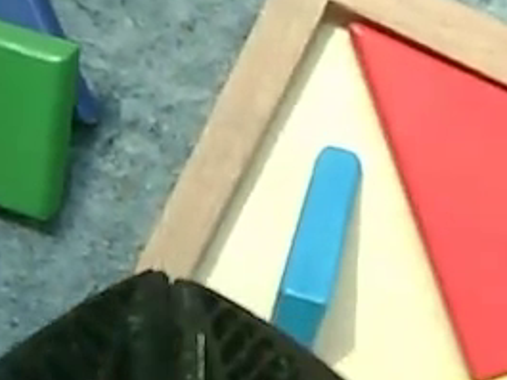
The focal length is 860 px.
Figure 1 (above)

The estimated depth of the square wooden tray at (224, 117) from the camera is 15.7 centimetres.
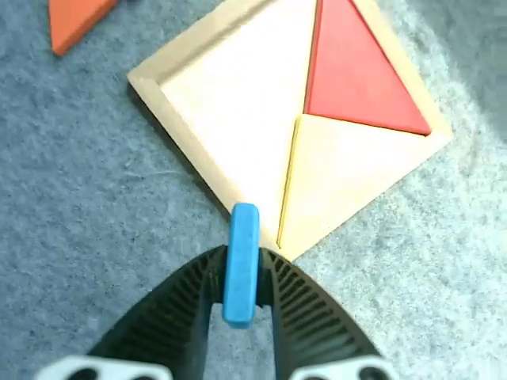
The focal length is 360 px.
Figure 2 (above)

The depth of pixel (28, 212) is 17.6 centimetres.
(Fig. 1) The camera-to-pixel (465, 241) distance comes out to 15.4 centimetres.
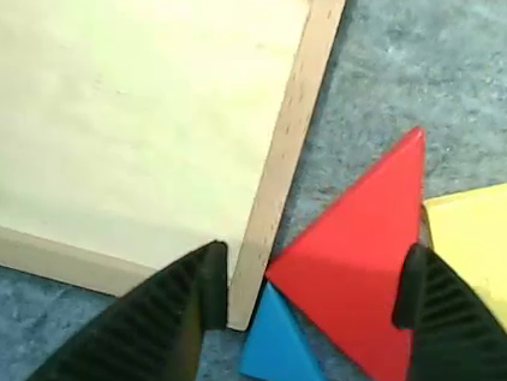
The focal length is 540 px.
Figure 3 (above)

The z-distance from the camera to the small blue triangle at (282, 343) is 18.1 centimetres.
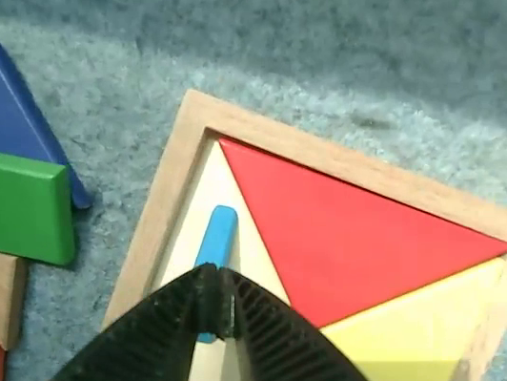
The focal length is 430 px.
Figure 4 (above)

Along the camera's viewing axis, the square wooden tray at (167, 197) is 13.9 centimetres out.
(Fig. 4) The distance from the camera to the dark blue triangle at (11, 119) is 14.2 centimetres.
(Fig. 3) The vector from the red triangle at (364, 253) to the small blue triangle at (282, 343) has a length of 4.1 centimetres.
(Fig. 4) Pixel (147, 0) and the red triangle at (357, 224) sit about 10.1 centimetres from each other.
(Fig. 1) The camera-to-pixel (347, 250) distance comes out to 16.3 centimetres.
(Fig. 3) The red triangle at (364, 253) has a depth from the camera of 17.0 centimetres.
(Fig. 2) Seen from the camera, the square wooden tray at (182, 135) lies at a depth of 17.5 centimetres.
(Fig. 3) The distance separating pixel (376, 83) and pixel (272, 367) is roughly 9.9 centimetres.
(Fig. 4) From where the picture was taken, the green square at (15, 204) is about 13.6 centimetres away.
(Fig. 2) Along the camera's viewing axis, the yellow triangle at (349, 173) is 18.5 centimetres out.
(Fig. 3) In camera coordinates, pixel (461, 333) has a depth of 9.6 centimetres.
